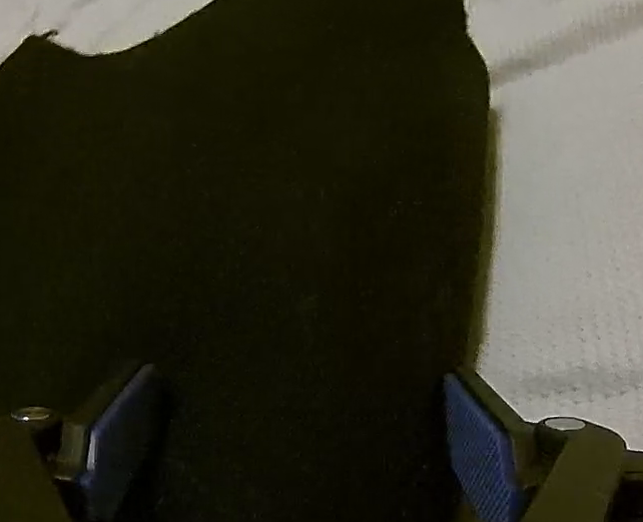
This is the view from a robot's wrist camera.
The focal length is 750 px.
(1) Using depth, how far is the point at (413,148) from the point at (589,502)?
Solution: about 4.7 inches
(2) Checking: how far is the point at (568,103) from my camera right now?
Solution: about 9.6 inches
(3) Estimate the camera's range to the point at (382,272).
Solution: about 6.4 inches
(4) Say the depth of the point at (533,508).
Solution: about 3.1 inches
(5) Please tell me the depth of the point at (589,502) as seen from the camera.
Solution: about 3.1 inches
